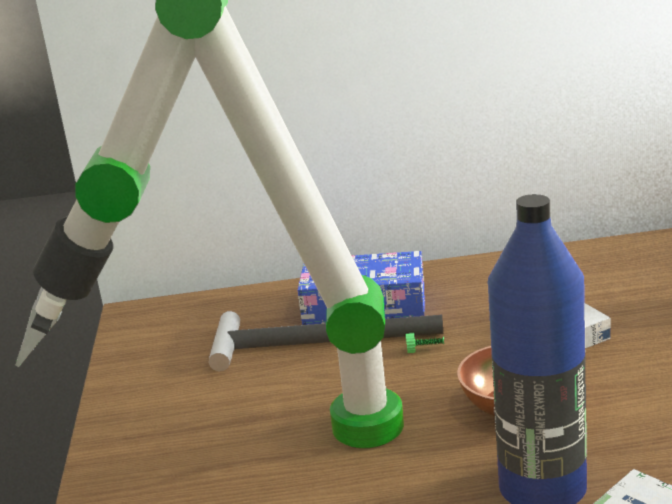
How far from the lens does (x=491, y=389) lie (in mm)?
1268

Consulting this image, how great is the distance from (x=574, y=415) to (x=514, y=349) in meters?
0.094

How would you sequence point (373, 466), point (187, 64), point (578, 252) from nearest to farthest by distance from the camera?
1. point (187, 64)
2. point (373, 466)
3. point (578, 252)

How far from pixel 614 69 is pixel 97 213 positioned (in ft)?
2.742

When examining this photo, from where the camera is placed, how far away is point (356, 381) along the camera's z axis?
1.180 metres

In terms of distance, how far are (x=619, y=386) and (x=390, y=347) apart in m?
0.292

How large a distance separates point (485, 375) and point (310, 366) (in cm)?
22.7

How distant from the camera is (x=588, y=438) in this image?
1.172 m

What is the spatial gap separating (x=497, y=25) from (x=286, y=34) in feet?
0.963

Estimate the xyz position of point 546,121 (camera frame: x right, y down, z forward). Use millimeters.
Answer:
(305, -189, 1591)

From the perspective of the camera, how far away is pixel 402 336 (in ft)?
4.618

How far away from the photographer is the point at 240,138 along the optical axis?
1076 millimetres

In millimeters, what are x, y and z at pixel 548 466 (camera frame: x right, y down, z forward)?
(203, 205, 1047)

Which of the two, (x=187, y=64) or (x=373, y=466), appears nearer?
(x=187, y=64)

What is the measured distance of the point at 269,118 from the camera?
3.493 ft

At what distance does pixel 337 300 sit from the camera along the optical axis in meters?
1.140

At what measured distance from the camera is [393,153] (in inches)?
62.66

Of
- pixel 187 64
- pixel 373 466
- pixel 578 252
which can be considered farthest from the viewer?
pixel 578 252

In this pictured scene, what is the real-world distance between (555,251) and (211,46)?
1.212 ft

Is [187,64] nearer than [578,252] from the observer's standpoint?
Yes

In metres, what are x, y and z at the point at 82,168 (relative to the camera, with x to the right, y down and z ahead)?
(-0.359, -0.118, 1.562)

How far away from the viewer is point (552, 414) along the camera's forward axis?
1.023 metres
